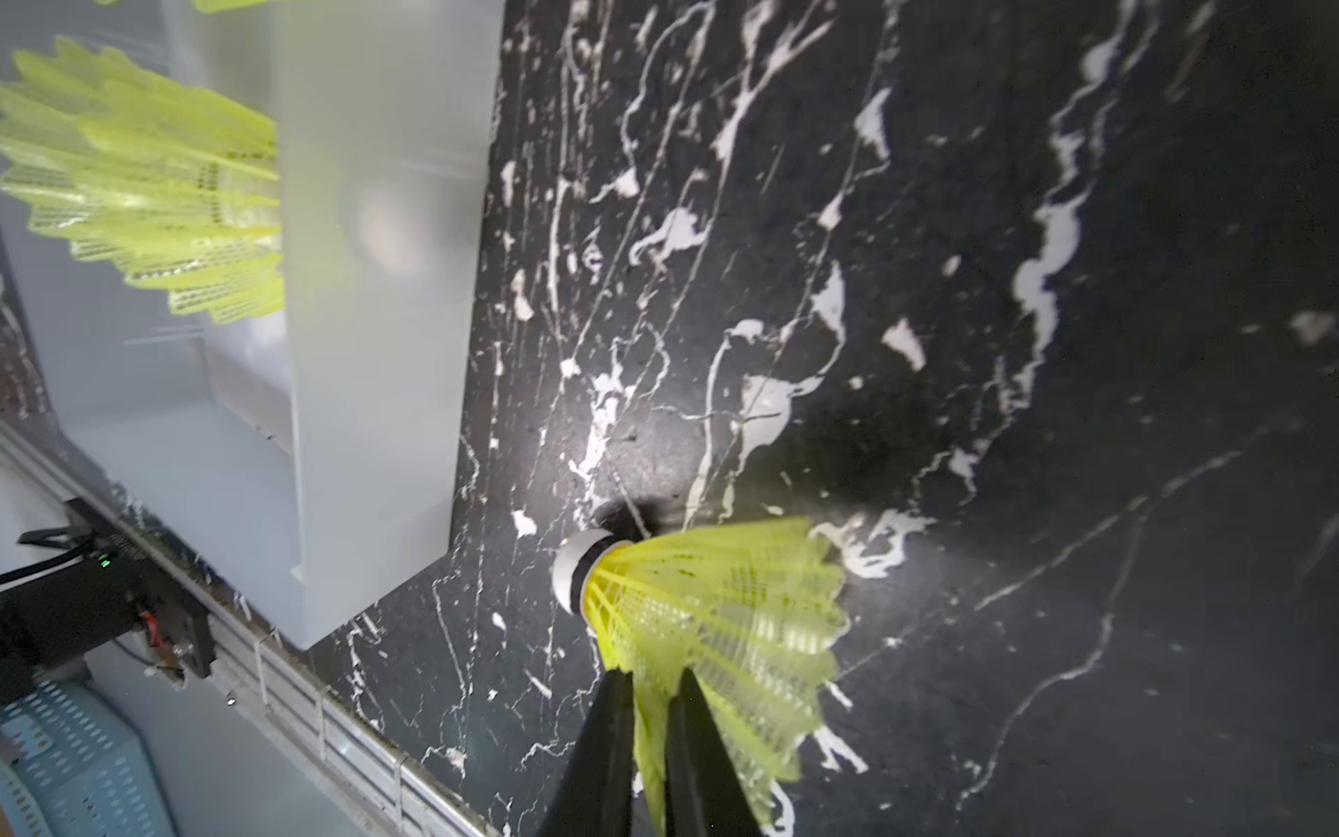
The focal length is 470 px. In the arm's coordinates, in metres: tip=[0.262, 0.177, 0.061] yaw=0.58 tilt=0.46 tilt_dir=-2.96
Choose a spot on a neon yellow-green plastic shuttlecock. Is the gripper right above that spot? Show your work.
Neon yellow-green plastic shuttlecock: at (141, 172)
Spot straight below the gripper: (726, 558)
Error right in the picture ≈ -0.142 m
Error up in the picture ≈ 0.099 m
Picture right, in the arm's axes = (cos(yaw), sin(yaw)) = (cos(0.58), sin(0.58)) = (0.836, 0.548)
Picture up, in the arm's axes = (-sin(yaw), cos(yaw)) = (-0.548, 0.836)
Move = error right × picture right + error up × picture up = -0.142 × (0.836, 0.548) + 0.099 × (-0.548, 0.836) = (-0.173, 0.005) m
Target = tip + move = (0.262, 0.177) + (-0.173, 0.005) = (0.089, 0.182) m
Distance to move = √((-0.173)² + 0.005²) = 0.173 m
Lined up (within 0.02 m)? 0.173 ≥ 0.02, so no
